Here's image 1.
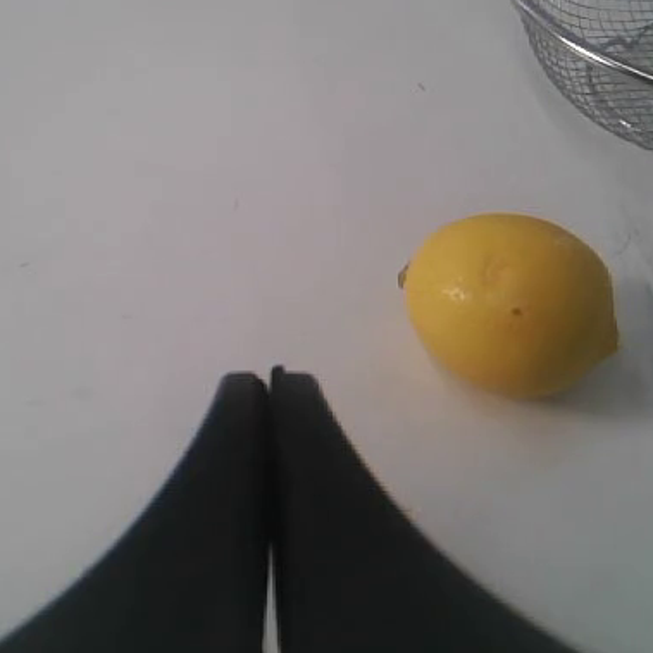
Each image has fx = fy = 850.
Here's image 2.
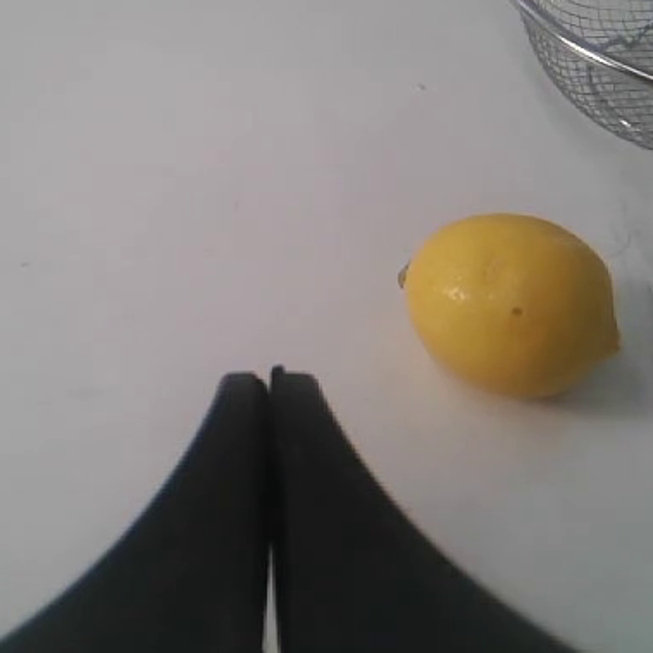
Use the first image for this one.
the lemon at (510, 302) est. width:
58mm.
